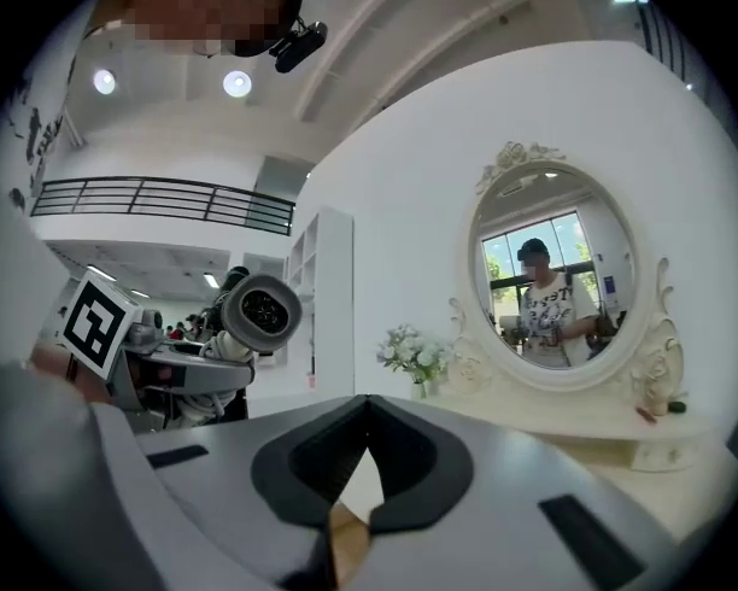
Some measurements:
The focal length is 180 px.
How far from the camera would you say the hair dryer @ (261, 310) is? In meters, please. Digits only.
0.15
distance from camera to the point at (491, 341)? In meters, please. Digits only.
0.45
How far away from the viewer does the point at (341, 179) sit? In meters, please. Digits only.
1.56
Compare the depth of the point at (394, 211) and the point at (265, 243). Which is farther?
point at (265, 243)
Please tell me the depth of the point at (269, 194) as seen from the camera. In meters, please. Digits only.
3.33
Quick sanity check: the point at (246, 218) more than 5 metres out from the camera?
no
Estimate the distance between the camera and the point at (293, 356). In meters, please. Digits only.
1.48
